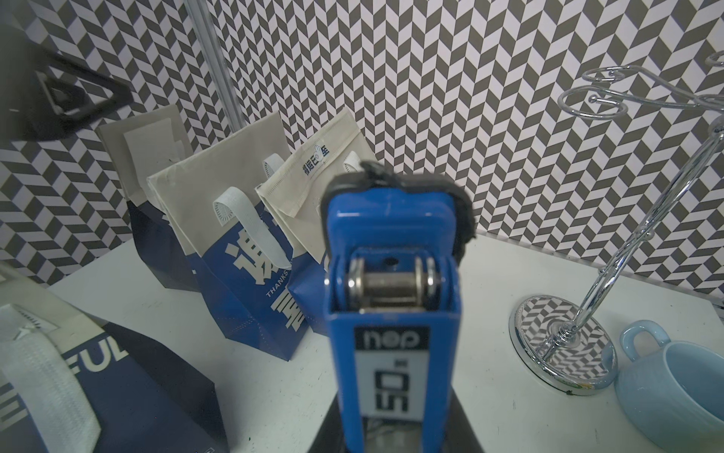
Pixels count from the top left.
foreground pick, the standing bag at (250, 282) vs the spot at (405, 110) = the standing bag at (250, 282)
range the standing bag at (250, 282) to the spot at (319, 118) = 0.426m
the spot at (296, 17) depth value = 0.493m
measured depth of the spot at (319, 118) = 0.597m
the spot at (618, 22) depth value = 0.328m
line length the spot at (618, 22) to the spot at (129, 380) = 0.641m
